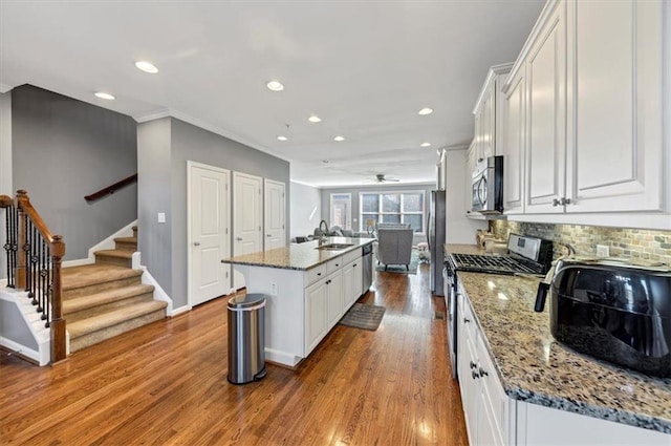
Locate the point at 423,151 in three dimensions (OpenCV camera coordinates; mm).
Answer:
(1688, -1375, 5340)

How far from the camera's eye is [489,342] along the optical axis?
96 centimetres

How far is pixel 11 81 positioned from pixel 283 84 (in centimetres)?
254

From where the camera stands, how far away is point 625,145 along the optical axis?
2.56 feet

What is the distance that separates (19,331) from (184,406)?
1.99 m

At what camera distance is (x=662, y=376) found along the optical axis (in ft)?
2.36

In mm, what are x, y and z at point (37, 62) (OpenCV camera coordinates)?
(-2464, -1325, 2287)

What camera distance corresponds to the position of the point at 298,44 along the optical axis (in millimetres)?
2027

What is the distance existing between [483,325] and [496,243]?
2.12 m

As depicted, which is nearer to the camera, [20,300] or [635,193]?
[635,193]

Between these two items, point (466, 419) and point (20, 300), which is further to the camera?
point (20, 300)

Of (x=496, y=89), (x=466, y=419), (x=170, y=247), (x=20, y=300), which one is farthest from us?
(x=170, y=247)

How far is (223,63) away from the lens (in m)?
2.29

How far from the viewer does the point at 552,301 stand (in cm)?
93

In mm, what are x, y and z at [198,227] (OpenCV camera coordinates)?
(-1904, 58, 3854)

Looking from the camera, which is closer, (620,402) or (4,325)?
(620,402)

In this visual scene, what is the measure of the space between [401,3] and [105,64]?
7.95ft

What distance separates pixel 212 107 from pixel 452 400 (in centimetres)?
370

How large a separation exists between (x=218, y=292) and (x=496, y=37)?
4.37 metres

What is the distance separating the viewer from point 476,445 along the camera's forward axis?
1233 millimetres

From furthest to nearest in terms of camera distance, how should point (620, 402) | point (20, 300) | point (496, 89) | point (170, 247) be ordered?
point (170, 247) → point (20, 300) → point (496, 89) → point (620, 402)

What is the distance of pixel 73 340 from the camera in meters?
2.59

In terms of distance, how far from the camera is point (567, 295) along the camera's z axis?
0.85 metres
